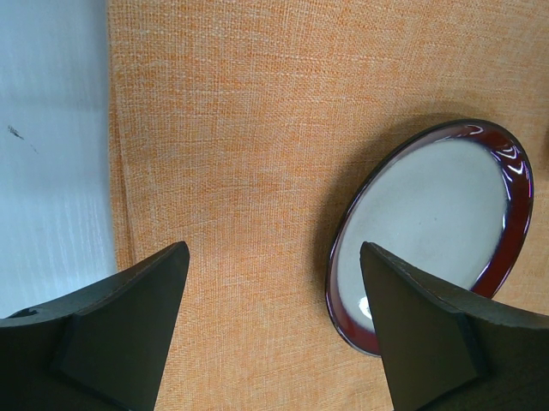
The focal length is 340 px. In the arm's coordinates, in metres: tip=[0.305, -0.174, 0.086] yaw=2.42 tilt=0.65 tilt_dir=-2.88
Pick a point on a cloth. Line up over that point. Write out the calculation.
Cloth: at (256, 110)
Spot straight below the gripper: (234, 205)
Offset right in the picture ≈ 0.014 m
Offset up in the picture ≈ 0.055 m
Picture right, in the arm's axes = (cos(yaw), sin(yaw)) = (cos(2.42), sin(2.42)) = (-0.751, 0.661)
Picture up, in the arm's axes = (-sin(yaw), cos(yaw)) = (-0.661, -0.751)
Move = offset right × picture right + offset up × picture up = 0.014 × (-0.751, 0.661) + 0.055 × (-0.661, -0.751) = (-0.047, -0.032) m
New position = tip + move = (0.305, -0.174) + (-0.047, -0.032) = (0.258, -0.206) m
Length of the move = √((-0.047)² + (-0.032)²) = 0.057 m
Lined up before moving (within 0.02 m)? 0.057 ≥ 0.02, so no
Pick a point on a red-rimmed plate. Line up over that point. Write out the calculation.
Red-rimmed plate: at (447, 200)
Spot straight below the gripper: (234, 205)
Offset right in the picture ≈ 0.172 m
Offset up in the picture ≈ -0.019 m
Picture right, in the arm's axes = (cos(yaw), sin(yaw)) = (cos(2.42), sin(2.42)) = (-0.751, 0.661)
Picture up, in the arm's axes = (-sin(yaw), cos(yaw)) = (-0.661, -0.751)
Move = offset right × picture right + offset up × picture up = 0.172 × (-0.751, 0.661) + (-0.019) × (-0.661, -0.751) = (-0.117, 0.128) m
New position = tip + move = (0.305, -0.174) + (-0.117, 0.128) = (0.188, -0.046) m
Length of the move = √((-0.117)² + 0.128²) = 0.173 m
Lined up before moving (within 0.02 m)? 0.173 ≥ 0.02, so no
